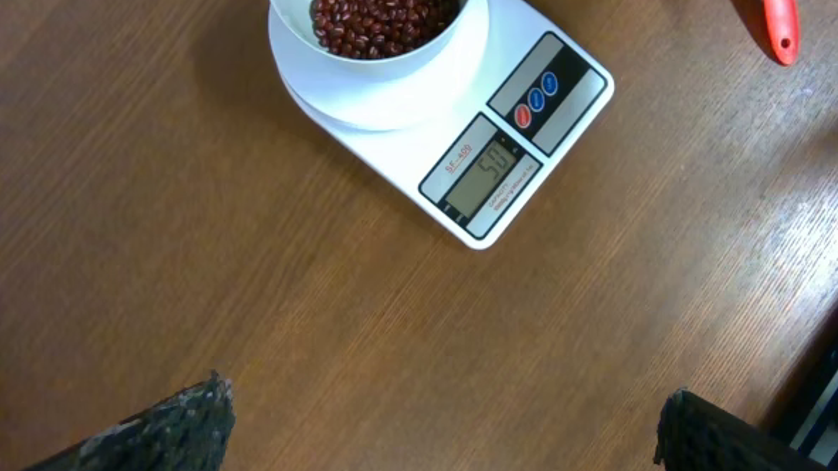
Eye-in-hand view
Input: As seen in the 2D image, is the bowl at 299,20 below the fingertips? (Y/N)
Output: N.
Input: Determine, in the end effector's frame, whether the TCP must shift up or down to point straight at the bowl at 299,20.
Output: Move up.
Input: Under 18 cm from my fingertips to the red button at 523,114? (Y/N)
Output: N.
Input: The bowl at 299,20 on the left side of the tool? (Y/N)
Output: Y.
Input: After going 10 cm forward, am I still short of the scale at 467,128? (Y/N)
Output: Y.
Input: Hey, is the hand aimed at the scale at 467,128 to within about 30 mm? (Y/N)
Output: Y.
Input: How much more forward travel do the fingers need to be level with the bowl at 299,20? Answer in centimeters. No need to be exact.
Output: I'd say 23 cm.
